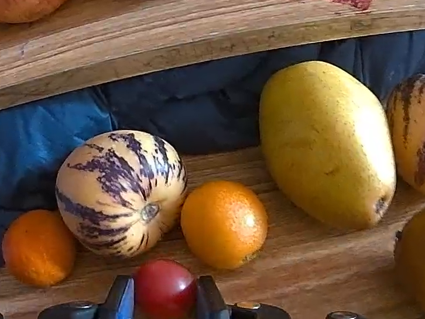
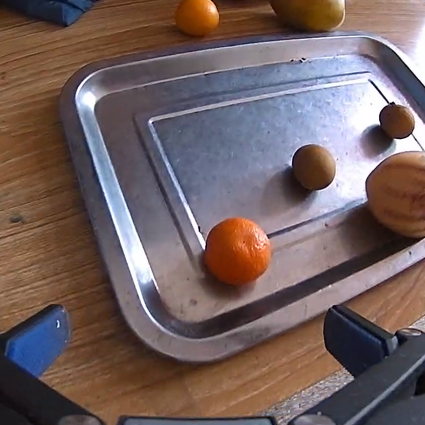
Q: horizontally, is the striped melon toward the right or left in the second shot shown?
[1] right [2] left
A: 1
